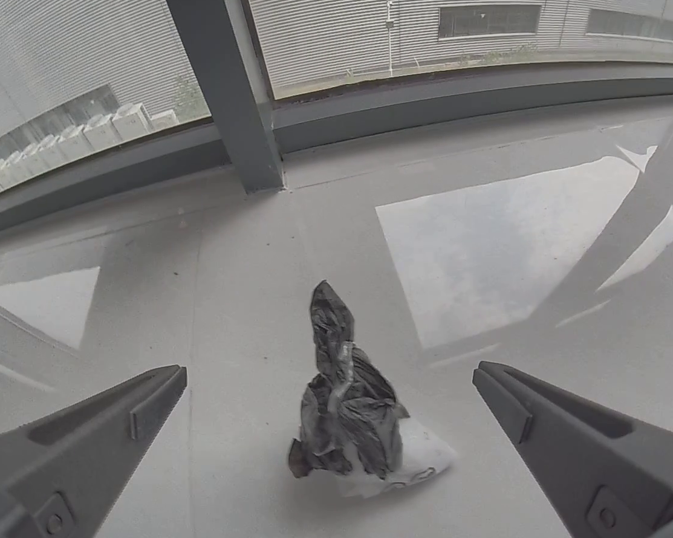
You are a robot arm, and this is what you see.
Estimate how far from the lens point (457, 278) is.
[A] 75.1cm
[B] 36.9cm
B
Work out whether point (136, 175) or point (522, 303) is the more distant one.
[A] point (136, 175)
[B] point (522, 303)
A
Pick the farther one: point (313, 78) or point (167, 338).
[A] point (313, 78)
[B] point (167, 338)
A
Taking depth into account, what's the distance between point (136, 175) and point (313, 78)?
[A] 13.0cm
[B] 37.7cm
[C] 18.5cm
[D] 26.4cm
B
Estimate how far from the lens point (506, 166) is.
[A] 44.1cm
[B] 95.4cm
[C] 206.6cm
A
